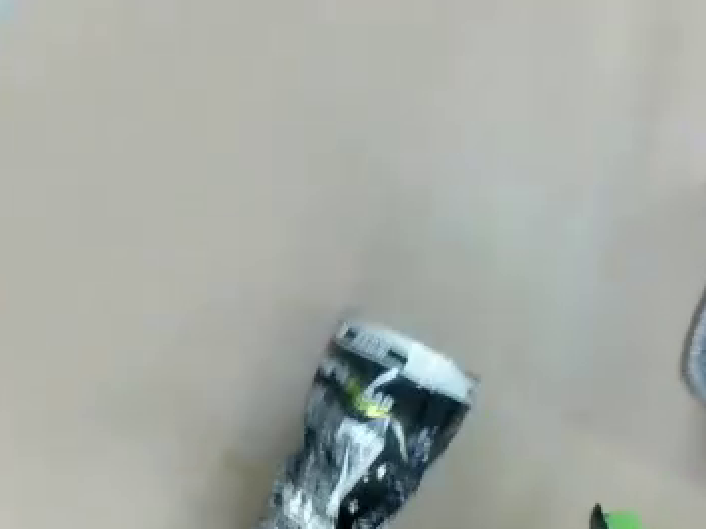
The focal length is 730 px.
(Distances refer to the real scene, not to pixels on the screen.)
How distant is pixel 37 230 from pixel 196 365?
0.094m

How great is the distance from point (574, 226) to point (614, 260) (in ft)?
0.070

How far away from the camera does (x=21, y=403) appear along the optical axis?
0.973 ft

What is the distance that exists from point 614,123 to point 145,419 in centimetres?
22.9

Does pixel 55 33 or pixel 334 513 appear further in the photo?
pixel 55 33

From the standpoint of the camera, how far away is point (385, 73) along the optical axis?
0.291 metres

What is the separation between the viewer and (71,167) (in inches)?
11.77

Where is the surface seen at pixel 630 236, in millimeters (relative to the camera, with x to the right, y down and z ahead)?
(112, -13, 281)

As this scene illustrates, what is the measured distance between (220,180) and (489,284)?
116 mm

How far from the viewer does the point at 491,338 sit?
283 mm

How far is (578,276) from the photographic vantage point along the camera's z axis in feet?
0.925

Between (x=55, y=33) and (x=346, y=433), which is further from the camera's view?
(x=55, y=33)

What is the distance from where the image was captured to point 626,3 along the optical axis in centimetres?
28.6

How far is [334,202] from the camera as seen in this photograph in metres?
0.290

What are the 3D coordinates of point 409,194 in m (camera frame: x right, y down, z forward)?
(0.022, -0.028, 0.288)

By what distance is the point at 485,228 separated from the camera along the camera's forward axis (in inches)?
11.24

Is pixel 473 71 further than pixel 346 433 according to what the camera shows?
Yes

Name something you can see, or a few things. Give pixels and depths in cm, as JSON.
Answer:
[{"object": "black can", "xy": [338, 497], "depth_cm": 24.1}]
